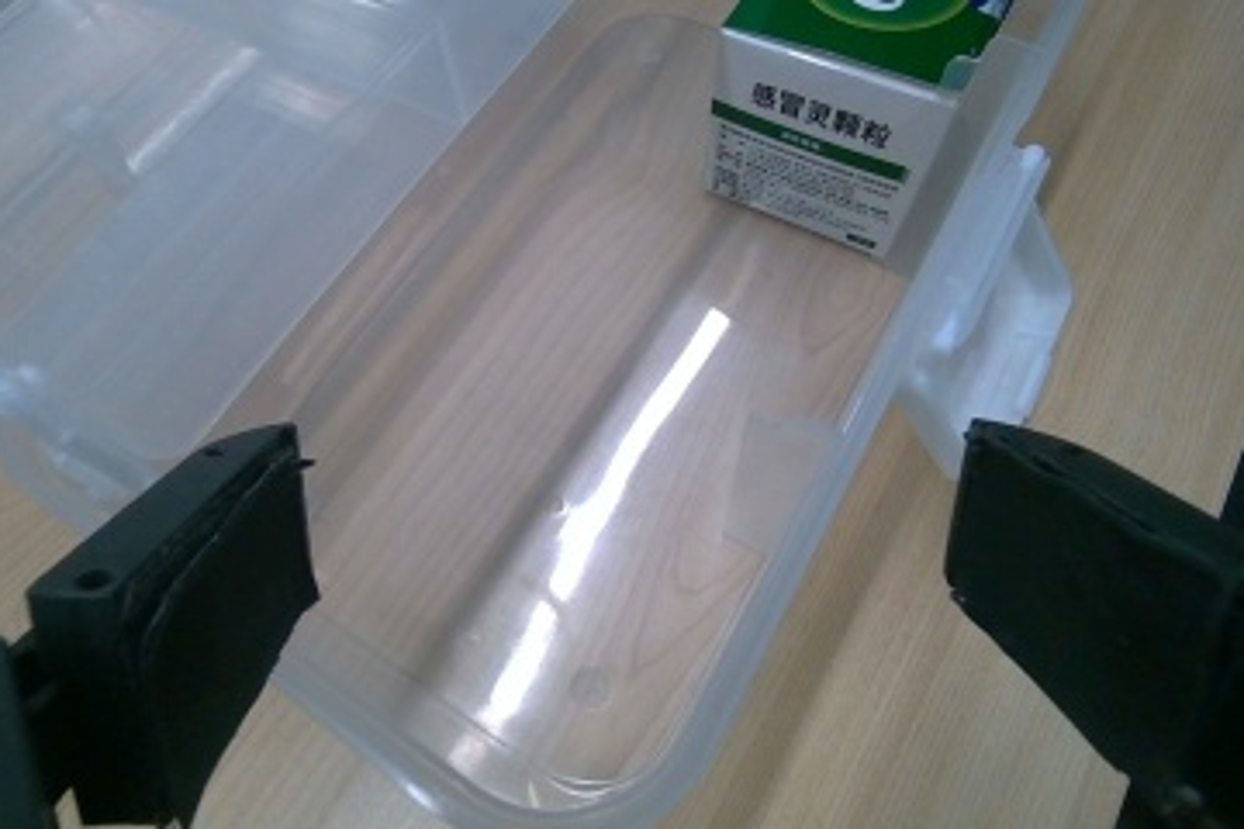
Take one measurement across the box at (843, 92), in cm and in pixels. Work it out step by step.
Real span ≈ 7.3 cm
Edges: (723, 45), (945, 132)
Span in pixels = sqrt((945 - 723)^2 + (132 - 45)^2) = 238 px
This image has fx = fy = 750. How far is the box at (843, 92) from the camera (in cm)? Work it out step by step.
Depth = focal length * real span / span in pixels = 750 * 7.3 / 238 = 23.0 cm
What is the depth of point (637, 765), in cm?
22.2
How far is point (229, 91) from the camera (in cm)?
34.8
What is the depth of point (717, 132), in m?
0.271
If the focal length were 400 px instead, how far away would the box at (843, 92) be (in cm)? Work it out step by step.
Depth = focal length * real span / span in pixels = 400 * 7.3 / 238 = 12.3 cm
